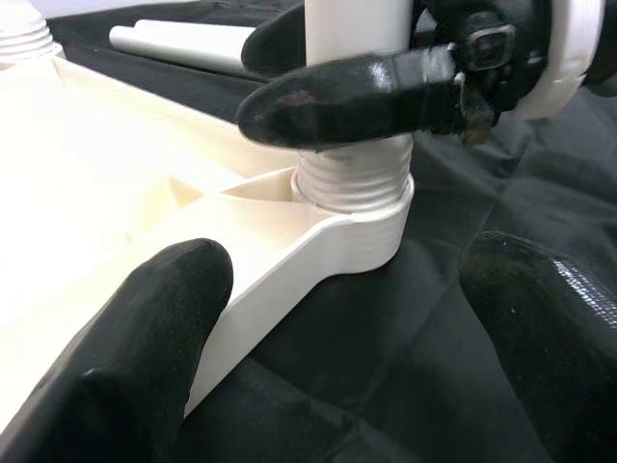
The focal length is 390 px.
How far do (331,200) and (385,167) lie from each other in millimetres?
25

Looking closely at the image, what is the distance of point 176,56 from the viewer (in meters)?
0.36

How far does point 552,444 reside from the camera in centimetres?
6.5

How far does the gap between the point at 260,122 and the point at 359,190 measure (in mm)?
52

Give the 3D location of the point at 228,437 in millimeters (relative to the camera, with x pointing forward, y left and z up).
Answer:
(129, 29, -70)

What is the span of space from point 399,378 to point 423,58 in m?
0.11

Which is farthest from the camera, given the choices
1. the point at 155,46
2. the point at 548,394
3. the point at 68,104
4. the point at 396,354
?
the point at 155,46

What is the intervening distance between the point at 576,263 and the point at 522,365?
2.1 centimetres

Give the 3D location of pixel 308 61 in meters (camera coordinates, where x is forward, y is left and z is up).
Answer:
(0.133, 0.002, 0.056)

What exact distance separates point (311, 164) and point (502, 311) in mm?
95

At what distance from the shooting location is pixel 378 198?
15.9 centimetres

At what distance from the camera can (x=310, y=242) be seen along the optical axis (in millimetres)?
151

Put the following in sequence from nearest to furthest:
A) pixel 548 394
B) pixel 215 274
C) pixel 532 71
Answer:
pixel 548 394
pixel 215 274
pixel 532 71

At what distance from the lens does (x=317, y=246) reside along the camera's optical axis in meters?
0.16

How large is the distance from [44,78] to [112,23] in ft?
0.83

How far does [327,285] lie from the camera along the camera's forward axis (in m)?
0.18

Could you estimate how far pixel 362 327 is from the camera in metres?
0.16

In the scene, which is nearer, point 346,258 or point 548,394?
point 548,394

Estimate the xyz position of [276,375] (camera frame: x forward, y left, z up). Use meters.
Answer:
(0.147, 0.015, -0.056)

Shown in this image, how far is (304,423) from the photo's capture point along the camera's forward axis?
13.3cm

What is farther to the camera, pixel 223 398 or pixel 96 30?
pixel 96 30

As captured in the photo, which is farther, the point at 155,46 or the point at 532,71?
the point at 155,46

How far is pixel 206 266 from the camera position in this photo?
0.281 ft
